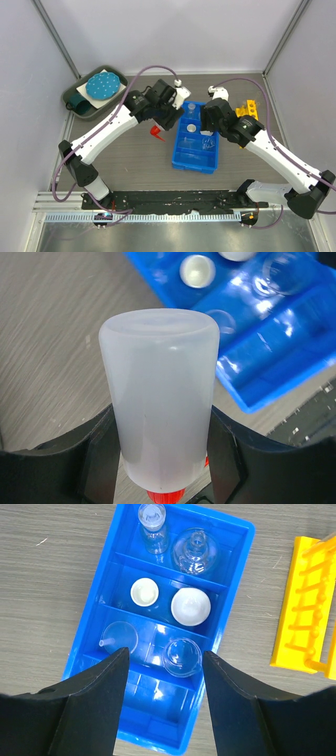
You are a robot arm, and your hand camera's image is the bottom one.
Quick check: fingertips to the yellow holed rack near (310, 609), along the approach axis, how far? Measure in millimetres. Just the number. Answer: 140
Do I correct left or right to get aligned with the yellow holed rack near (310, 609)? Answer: right
